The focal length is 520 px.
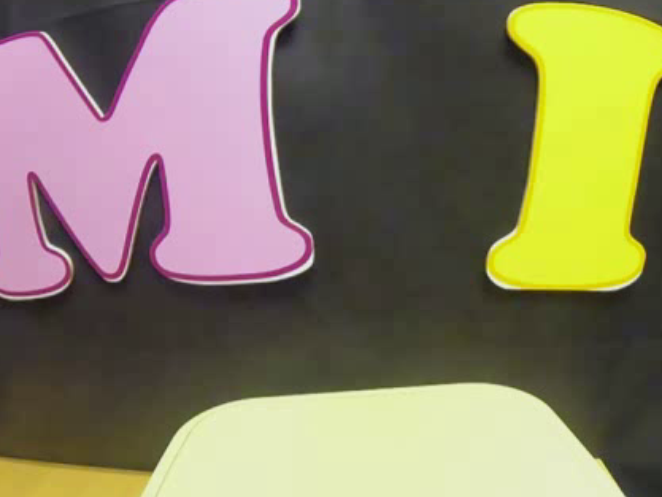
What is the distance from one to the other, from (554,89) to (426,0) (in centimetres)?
13.4

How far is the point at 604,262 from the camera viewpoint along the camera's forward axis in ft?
1.39

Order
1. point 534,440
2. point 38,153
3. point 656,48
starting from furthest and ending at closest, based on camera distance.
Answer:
point 38,153, point 656,48, point 534,440

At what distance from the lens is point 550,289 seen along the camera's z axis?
438mm

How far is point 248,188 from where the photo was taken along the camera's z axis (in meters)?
0.43

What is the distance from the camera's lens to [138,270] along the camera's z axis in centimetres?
45.6

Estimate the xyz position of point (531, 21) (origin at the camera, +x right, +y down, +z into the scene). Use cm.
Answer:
(15.3, -22.1, 36.1)

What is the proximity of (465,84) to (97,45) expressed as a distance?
1.035 feet

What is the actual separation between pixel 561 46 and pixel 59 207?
46.2 cm

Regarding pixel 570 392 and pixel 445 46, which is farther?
pixel 570 392

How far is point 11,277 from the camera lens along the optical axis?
45.7 centimetres

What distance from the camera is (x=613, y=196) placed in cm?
40.2

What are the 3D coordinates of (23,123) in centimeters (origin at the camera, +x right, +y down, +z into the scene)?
(-28.6, -14.6, 40.1)

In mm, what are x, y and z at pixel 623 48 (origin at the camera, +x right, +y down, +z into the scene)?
(237, -210, 358)

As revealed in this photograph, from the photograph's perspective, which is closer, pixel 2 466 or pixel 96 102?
pixel 96 102

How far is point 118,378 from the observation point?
0.52 m

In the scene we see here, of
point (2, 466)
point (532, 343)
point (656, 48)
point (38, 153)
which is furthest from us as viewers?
point (2, 466)

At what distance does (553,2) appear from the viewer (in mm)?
356

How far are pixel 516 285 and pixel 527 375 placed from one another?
11.8 centimetres

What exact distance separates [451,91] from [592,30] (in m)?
0.14

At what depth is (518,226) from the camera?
0.42 meters

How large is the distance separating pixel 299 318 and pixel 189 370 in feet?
0.46
